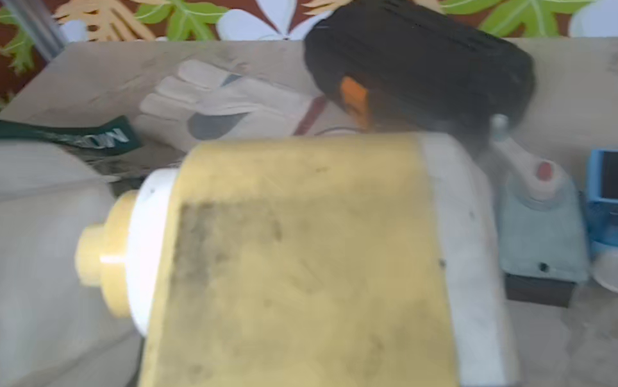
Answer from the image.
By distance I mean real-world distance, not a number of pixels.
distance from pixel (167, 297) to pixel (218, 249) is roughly 1 cm
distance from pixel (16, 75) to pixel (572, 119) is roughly 87 cm
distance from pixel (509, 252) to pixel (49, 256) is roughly 31 cm
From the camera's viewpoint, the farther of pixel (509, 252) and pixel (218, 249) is pixel (509, 252).
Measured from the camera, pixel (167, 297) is 7 cm away.
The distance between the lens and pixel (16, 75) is 77 cm.
